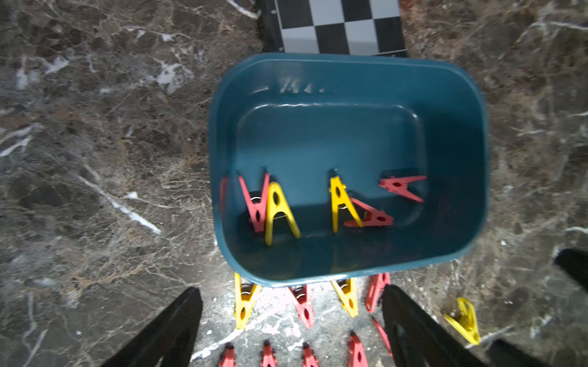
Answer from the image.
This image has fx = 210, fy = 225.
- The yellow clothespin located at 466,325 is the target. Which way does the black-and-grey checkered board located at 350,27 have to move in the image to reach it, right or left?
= right
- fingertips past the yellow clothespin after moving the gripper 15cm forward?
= Yes.
